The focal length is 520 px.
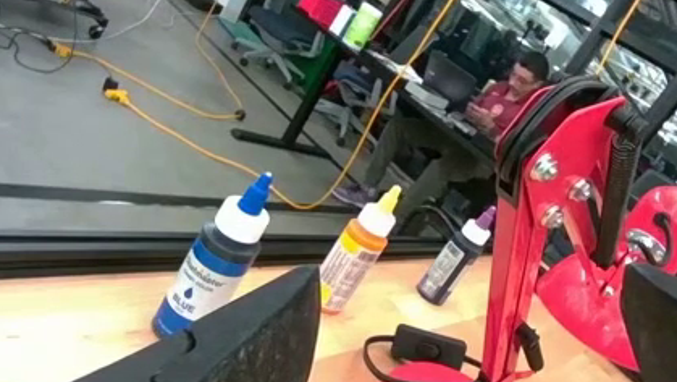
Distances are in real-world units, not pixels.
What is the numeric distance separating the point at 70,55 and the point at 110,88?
323 millimetres

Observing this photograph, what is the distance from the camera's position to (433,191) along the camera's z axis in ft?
7.22

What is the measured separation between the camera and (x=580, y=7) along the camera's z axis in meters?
2.86

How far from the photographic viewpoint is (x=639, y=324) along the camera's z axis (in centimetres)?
9.0

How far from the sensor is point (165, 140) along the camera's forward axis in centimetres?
253.8

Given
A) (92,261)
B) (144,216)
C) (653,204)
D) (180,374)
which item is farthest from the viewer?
(144,216)

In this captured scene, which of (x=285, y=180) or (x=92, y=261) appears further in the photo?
(x=285, y=180)

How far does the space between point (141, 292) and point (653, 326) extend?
33.0 centimetres

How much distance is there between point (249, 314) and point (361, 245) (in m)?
0.34

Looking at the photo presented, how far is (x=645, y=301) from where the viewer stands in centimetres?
8.7

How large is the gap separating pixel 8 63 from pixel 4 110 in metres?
0.43

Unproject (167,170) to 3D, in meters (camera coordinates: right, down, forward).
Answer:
(-0.705, -0.084, 2.315)

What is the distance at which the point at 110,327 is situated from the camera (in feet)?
1.05

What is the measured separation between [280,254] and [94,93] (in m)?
2.42

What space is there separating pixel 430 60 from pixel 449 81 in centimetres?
15.4

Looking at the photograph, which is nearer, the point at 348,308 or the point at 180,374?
the point at 180,374

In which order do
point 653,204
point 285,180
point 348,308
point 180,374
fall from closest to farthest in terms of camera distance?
point 180,374
point 653,204
point 348,308
point 285,180

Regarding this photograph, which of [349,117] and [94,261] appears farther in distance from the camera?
[349,117]

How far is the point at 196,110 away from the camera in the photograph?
9.676ft

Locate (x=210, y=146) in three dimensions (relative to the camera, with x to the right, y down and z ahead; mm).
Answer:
(-612, -217, 2682)

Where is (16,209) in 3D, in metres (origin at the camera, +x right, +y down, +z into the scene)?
(-0.943, 0.056, 1.693)

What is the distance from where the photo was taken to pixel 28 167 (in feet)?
6.19

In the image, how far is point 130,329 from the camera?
32.7cm
